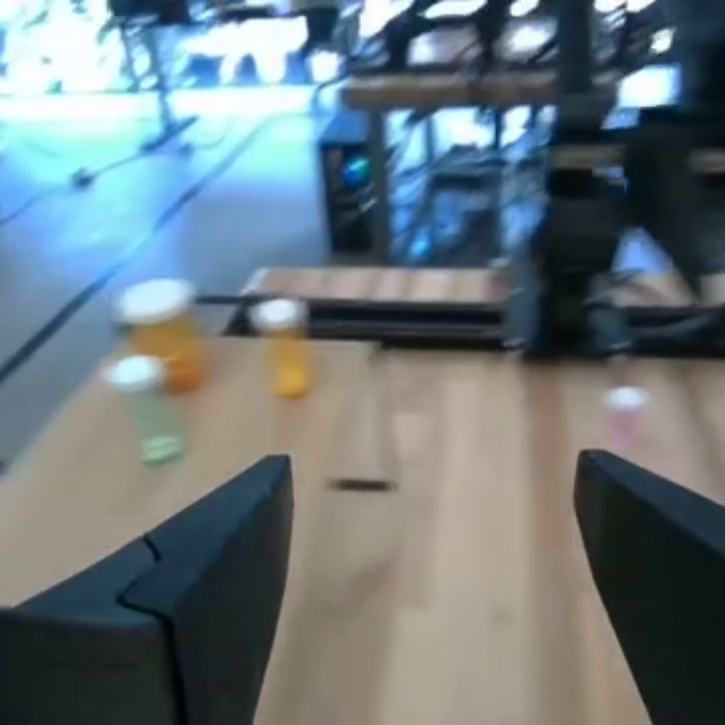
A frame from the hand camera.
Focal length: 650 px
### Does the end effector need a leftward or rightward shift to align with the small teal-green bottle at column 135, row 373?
Left

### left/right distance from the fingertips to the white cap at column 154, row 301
15.0cm left

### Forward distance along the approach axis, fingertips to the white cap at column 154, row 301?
Around 30.4cm

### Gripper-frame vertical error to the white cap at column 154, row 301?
4.5cm down

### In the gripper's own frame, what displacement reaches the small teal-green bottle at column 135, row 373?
14.1cm left, then 6.9cm down, then 23.7cm forward

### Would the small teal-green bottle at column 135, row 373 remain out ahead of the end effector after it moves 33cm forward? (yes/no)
No

